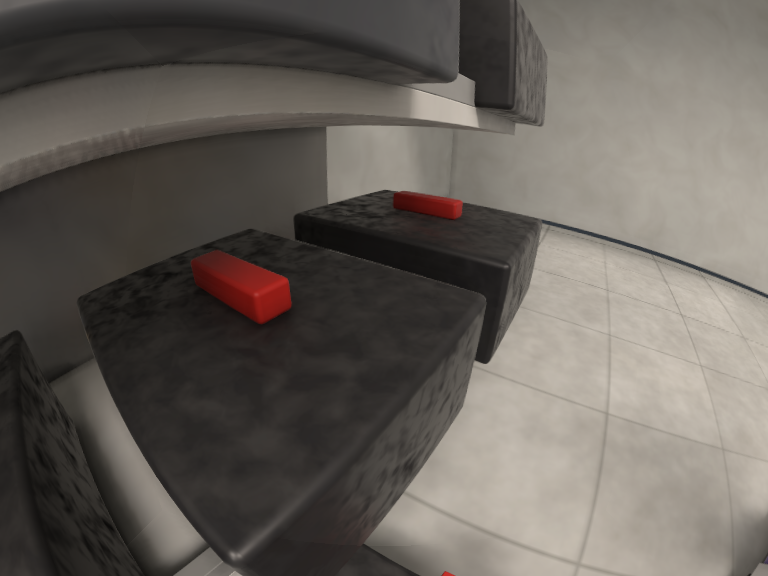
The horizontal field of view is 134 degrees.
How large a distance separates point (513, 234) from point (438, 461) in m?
0.663

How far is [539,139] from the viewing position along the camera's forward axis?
9.956 feet

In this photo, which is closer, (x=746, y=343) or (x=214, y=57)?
(x=214, y=57)

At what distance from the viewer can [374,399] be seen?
302mm

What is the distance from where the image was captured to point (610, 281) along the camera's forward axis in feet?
6.447

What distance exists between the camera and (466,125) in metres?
0.521

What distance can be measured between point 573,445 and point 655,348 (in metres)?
0.911

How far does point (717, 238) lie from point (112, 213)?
4.534 meters

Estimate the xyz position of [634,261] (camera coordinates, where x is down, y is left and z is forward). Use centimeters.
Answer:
(-24.0, -226.5, 236.4)

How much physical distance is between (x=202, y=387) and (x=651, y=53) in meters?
4.113

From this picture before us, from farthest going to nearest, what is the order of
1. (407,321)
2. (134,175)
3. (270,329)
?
(134,175) → (407,321) → (270,329)

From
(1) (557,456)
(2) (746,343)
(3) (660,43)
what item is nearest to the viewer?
(1) (557,456)

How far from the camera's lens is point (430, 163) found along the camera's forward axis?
329.8cm

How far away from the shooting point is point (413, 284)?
20.43 inches

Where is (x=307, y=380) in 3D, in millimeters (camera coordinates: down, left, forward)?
(95, 78, 321)

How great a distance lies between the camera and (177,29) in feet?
0.299

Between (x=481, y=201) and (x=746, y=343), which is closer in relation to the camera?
(x=746, y=343)

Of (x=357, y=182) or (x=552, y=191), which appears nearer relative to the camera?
(x=357, y=182)

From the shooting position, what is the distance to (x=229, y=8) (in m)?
0.096

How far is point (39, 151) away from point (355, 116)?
312mm

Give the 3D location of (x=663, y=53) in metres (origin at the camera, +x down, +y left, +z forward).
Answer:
(-2.352, -2.804, 1.814)

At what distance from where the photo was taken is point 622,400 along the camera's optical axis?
999 mm

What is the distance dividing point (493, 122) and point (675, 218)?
3361 mm
